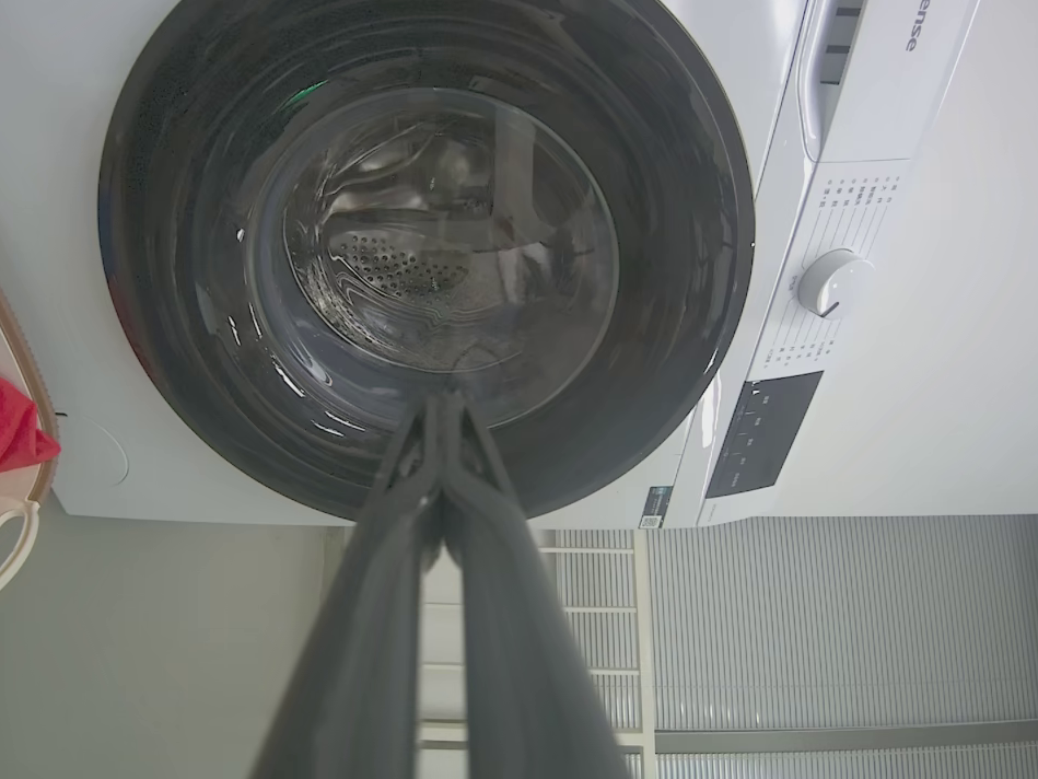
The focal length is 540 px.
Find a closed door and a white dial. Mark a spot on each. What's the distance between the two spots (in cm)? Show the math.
Closed door: at (424, 243), depth ≈ 48.3 cm
White dial: at (831, 283), depth ≈ 44.7 cm
Offset in the image plane ≈ 34.9 cm
Depth offset = 48.3 - 44.7 = 3.6 cm
Total distance = √(offset in the image plane² + depth offset²) = √(34.9² + 3.6²) = 35.1 cm
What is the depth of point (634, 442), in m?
0.48
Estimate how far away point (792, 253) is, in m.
0.45
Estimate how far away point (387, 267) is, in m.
0.50
